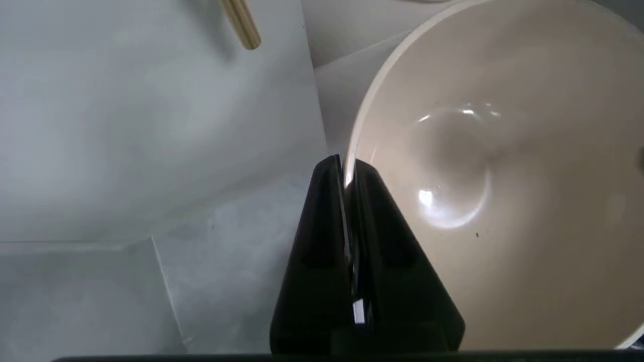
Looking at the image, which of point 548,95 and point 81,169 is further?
point 81,169

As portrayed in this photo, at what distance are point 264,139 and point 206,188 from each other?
5.67 inches

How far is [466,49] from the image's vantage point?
146 mm

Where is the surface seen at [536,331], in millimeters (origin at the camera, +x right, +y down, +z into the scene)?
(97, 66, 146)

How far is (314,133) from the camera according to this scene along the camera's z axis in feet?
1.476

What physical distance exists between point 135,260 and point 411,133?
659mm

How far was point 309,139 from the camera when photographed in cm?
46.2

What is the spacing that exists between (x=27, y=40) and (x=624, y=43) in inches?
9.80

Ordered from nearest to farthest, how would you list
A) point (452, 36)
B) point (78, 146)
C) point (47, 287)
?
1. point (452, 36)
2. point (78, 146)
3. point (47, 287)

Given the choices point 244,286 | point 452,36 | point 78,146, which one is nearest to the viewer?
point 452,36

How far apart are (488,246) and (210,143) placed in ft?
0.865

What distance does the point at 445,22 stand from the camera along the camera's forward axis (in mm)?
126

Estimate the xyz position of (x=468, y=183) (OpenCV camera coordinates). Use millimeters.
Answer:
(82, -1, 181)

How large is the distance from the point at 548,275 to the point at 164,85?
0.804 feet

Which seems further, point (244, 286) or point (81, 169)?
point (244, 286)

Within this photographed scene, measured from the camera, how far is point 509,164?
0.178 m

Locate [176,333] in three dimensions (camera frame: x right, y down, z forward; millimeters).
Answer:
(-306, 315, 689)

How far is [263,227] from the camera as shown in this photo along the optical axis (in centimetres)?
72.6

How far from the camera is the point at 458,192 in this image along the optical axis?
0.594 feet

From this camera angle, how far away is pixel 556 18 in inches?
5.26

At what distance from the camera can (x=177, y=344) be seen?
0.679 m

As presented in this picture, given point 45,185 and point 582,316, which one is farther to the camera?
point 45,185
